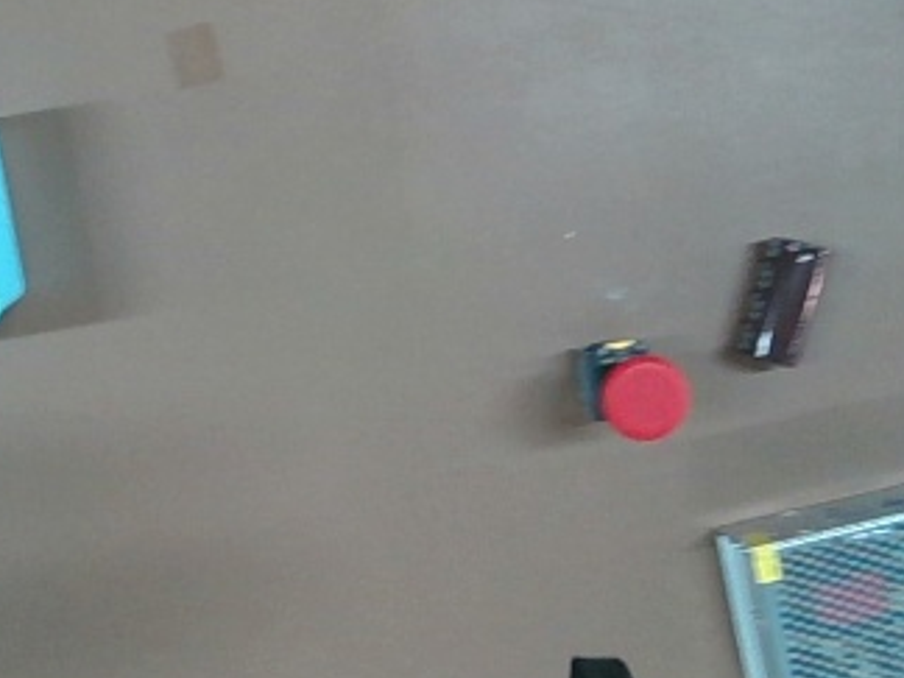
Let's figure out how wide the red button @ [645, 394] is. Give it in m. 0.040 m wide.
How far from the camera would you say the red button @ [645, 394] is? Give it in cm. 48.1 cm from the camera.
